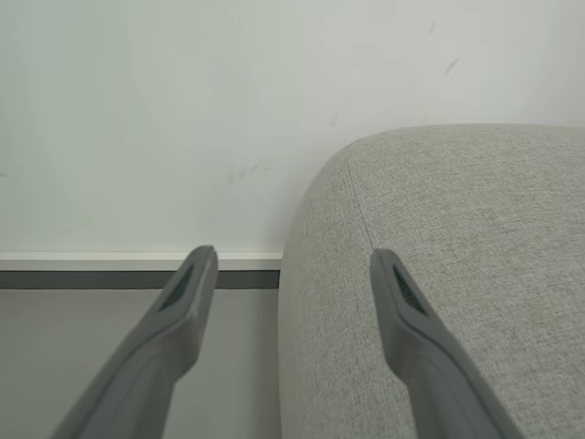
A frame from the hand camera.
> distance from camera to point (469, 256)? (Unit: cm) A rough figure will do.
Roughly 19 cm from the viewpoint.
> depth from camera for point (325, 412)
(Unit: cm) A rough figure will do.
19 cm, roughly.
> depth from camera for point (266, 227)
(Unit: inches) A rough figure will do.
Depth: 21 in.
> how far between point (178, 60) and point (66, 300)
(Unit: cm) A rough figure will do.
Estimated: 38 cm.
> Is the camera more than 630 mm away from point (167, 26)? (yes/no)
No
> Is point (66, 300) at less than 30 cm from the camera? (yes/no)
No
